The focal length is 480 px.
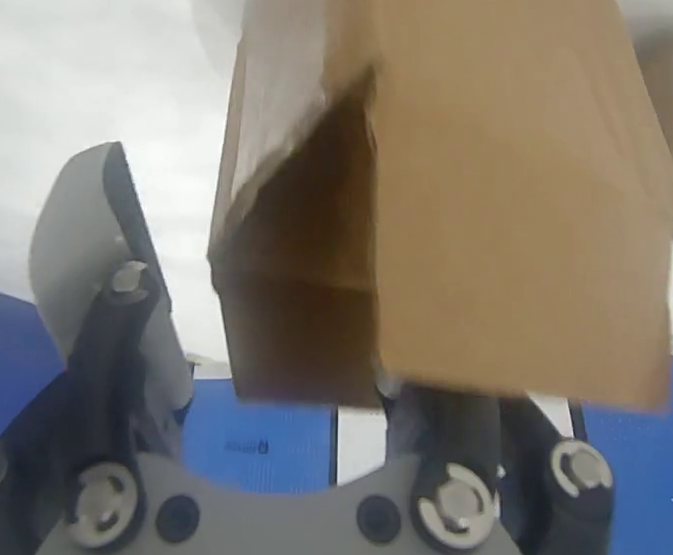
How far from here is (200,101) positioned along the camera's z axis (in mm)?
181

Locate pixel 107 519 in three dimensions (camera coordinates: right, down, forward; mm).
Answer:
(-28, 30, 61)

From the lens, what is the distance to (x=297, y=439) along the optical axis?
3396 millimetres

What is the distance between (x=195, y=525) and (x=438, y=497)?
1.24 inches

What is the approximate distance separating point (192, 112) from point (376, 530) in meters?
0.171

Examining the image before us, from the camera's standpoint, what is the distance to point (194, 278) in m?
0.393

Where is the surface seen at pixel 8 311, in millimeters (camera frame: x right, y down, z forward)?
(-351, 41, 484)

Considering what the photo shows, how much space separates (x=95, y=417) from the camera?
0.072 metres

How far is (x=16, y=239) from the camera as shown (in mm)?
330

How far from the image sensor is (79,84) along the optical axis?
0.565 feet

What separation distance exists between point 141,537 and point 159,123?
0.174 m

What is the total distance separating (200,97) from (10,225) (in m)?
0.219

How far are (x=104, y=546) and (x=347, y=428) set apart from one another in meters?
3.359

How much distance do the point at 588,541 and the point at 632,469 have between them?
117.22 inches

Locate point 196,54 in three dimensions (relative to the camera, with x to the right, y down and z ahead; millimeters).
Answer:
(-50, -79, 156)

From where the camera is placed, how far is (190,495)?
0.216 ft

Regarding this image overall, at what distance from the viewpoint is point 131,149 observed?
0.215m

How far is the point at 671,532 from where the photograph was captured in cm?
239.2
